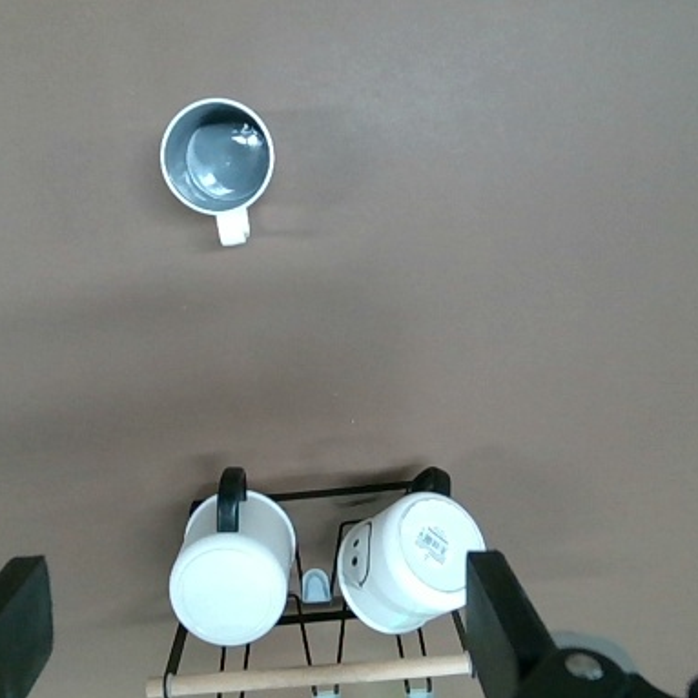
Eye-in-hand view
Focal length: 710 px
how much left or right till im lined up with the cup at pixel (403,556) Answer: 3.3 in right
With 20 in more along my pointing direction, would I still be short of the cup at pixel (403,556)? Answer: nope
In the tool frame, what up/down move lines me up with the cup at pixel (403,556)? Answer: 6.0 in down
